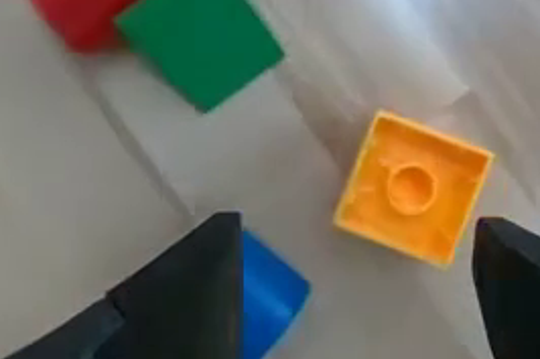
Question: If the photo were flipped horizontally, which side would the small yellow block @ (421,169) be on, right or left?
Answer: left

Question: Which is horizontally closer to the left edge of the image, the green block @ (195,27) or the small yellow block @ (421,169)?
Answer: the green block

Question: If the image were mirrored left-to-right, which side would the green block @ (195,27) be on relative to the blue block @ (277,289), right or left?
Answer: right

